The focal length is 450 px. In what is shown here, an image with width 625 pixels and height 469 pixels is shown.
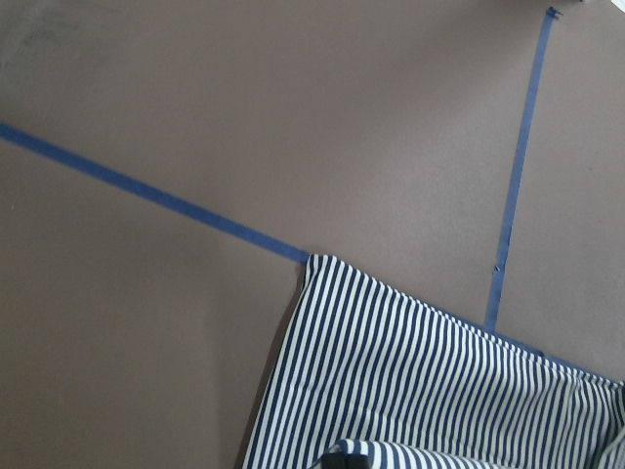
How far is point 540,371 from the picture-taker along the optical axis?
1.139ft

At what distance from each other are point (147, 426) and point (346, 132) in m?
0.25

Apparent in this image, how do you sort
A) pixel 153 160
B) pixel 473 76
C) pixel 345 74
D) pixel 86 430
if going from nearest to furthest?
pixel 86 430 < pixel 153 160 < pixel 345 74 < pixel 473 76

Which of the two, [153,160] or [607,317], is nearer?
[153,160]

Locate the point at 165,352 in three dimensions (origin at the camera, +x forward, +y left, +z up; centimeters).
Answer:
(28.9, 9.4, -7.3)

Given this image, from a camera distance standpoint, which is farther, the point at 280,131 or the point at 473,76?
the point at 473,76

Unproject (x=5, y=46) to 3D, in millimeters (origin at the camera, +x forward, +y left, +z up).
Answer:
(315, 215, 134)

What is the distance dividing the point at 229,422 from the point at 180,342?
60 mm

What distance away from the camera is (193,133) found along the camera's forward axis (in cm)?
33.3

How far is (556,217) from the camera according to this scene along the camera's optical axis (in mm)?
396

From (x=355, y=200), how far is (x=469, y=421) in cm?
18.0

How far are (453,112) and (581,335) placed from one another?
0.21m

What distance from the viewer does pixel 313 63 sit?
375mm

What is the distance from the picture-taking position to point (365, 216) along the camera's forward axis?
1.144ft

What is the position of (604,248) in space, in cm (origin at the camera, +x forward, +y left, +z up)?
(40.0, -25.7, -1.0)

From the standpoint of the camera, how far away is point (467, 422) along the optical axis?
0.32m

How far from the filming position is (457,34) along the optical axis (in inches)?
16.69

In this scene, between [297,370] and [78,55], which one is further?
[78,55]

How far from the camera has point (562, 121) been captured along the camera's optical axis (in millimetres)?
429

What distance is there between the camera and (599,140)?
434 millimetres

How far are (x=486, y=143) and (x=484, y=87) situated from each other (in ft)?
0.19

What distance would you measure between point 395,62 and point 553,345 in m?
0.27

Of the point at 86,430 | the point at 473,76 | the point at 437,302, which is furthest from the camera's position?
the point at 473,76
